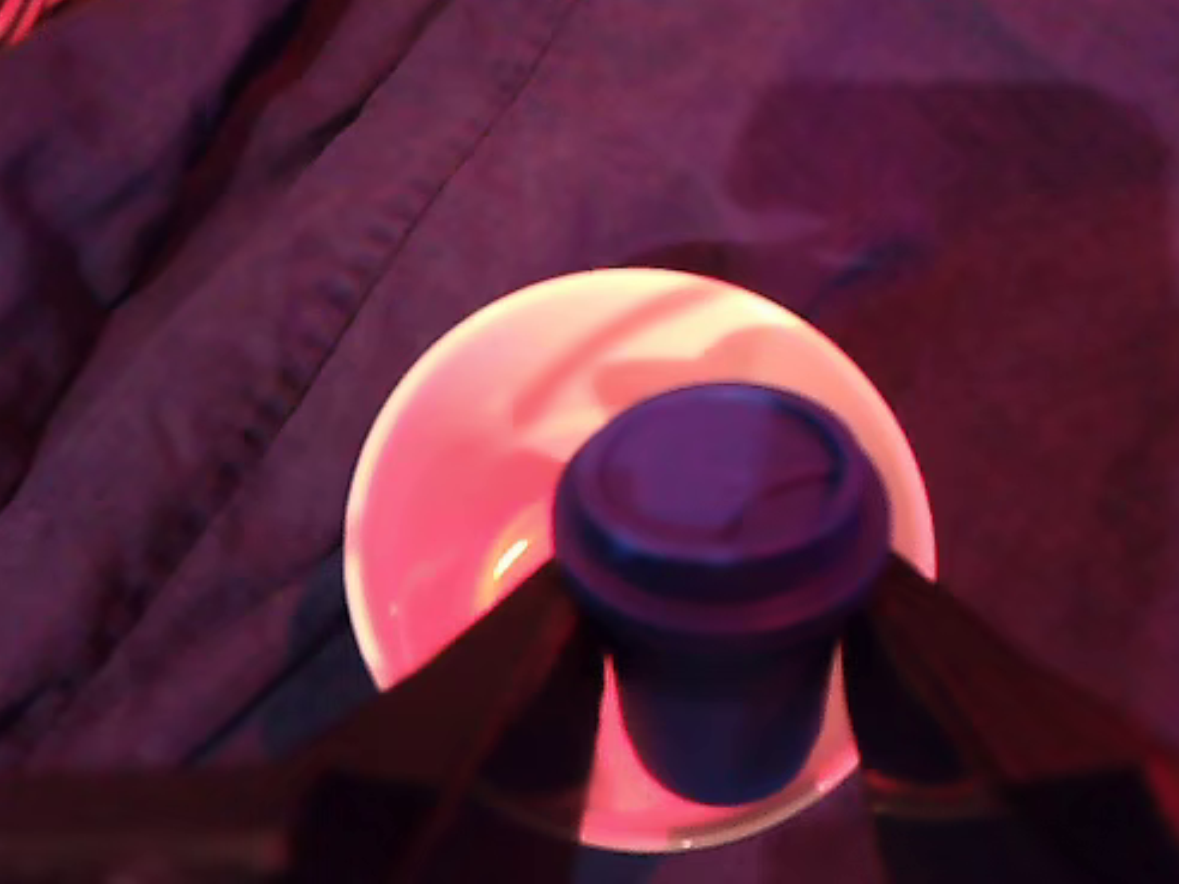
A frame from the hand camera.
Measured across, the dark coffee cup comes to 0.029 meters.
From one end to the other, the dark coffee cup is roughly 0.042 meters.
From the lens, the dark coffee cup is about 0.098 meters away.
